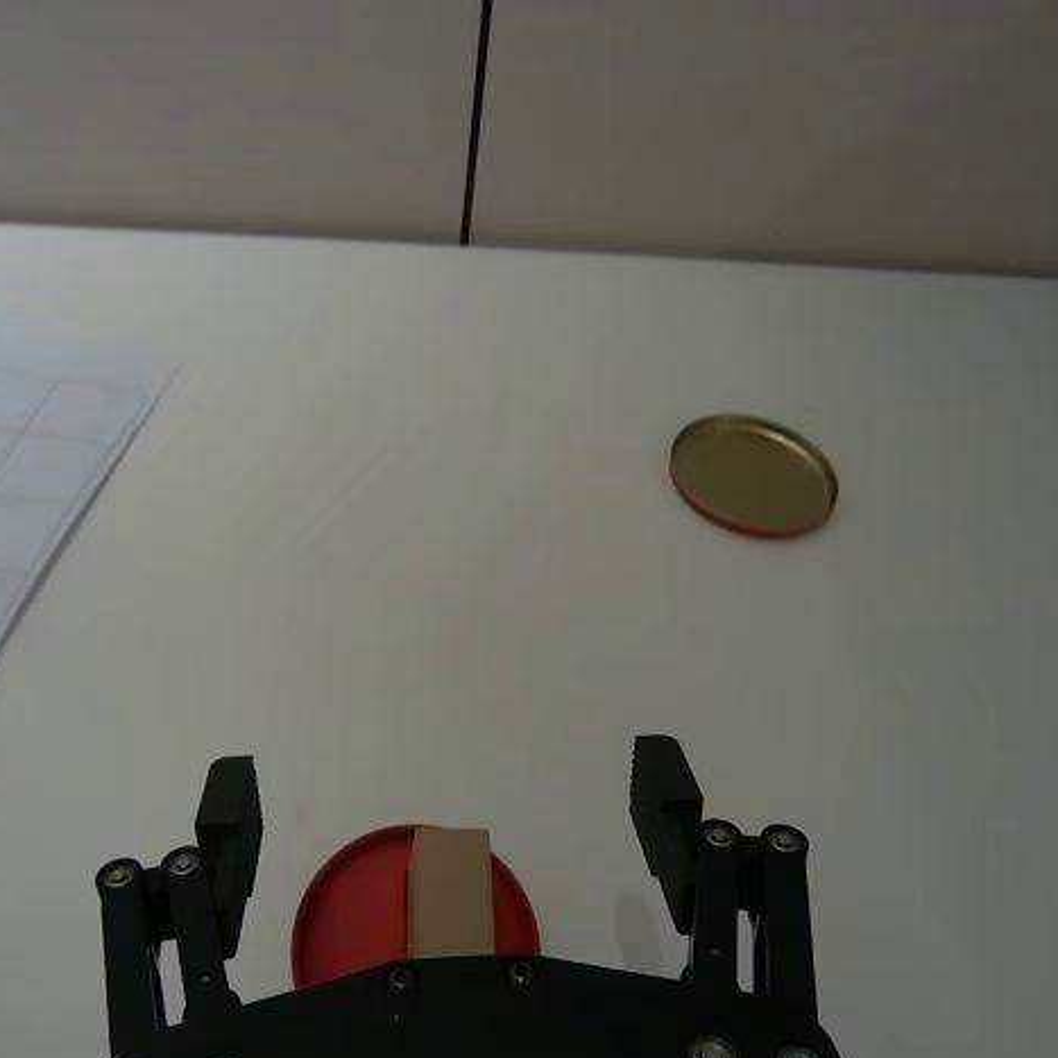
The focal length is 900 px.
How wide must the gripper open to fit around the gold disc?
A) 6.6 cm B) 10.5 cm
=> A
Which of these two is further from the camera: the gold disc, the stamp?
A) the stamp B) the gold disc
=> B
